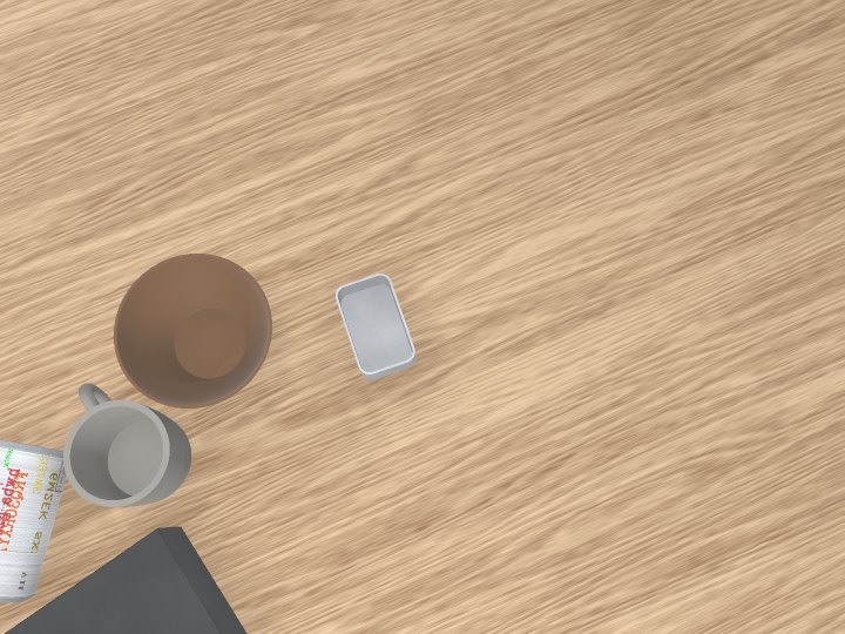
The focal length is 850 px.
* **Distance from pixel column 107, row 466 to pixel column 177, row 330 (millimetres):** 120
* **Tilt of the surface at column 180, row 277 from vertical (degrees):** 27
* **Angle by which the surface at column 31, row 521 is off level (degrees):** 59
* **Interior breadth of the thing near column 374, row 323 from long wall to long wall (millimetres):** 43
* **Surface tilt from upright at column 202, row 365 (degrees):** 90
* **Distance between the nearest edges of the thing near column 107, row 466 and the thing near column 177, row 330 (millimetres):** 6
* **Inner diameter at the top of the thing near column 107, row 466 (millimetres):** 67
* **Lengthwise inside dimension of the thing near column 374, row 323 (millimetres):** 73
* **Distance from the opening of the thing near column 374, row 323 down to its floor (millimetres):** 27
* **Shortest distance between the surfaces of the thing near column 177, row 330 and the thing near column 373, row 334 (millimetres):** 57
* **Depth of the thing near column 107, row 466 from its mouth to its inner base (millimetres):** 67
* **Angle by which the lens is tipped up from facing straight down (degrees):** 13
